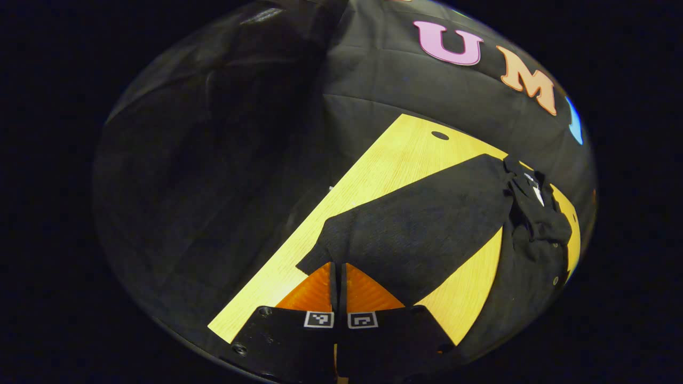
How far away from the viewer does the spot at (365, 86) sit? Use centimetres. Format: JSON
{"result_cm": 62.4}
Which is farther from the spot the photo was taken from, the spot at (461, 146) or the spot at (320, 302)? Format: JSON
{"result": "spot at (461, 146)"}
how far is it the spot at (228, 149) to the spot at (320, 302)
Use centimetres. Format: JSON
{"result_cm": 38.9}
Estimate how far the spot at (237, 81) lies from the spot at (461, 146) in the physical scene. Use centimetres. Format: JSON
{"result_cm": 57.7}
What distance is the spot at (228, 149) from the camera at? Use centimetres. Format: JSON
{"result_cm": 31.1}
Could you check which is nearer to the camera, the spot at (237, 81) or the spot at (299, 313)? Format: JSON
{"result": "spot at (299, 313)"}
